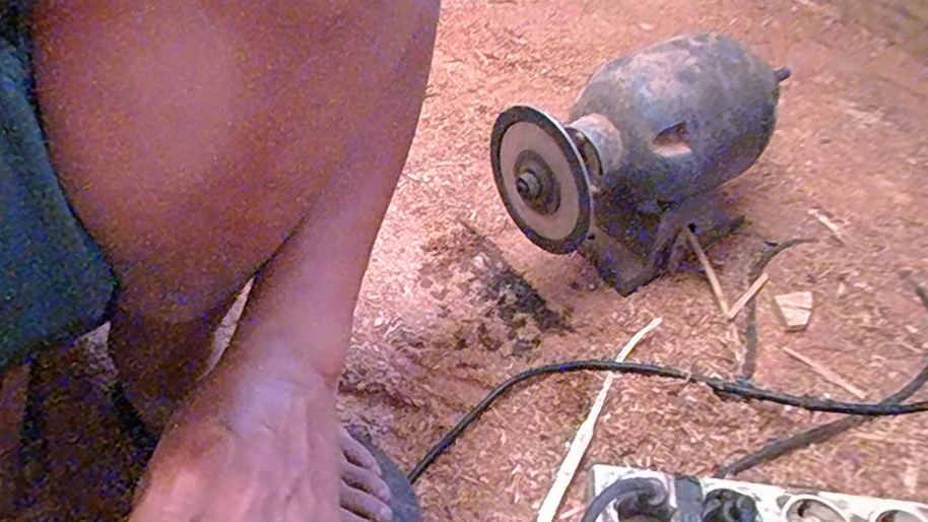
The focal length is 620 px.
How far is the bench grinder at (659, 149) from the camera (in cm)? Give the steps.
Edges: (504, 206), (791, 71)
Physical size ≈ 28.4 cm
Size in the image = √((791 - 504)² + (206 - 71)²) = 317 px
Depth = focal length × physical size / size in the image = 620 × 28.4 / 317 = 55.5 cm
